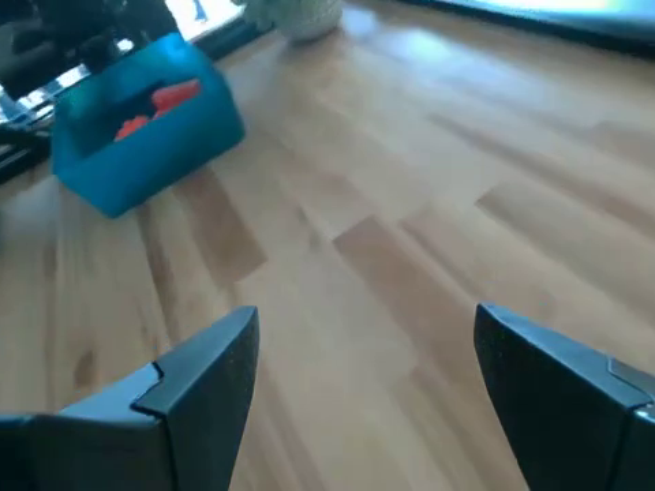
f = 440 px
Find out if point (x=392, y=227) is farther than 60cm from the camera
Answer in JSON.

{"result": false}

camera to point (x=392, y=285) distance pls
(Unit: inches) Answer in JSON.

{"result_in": 11.1}

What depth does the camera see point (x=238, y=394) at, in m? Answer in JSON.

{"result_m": 0.089}

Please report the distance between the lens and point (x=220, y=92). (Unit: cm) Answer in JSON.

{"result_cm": 42.7}

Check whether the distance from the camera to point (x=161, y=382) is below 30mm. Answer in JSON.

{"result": false}

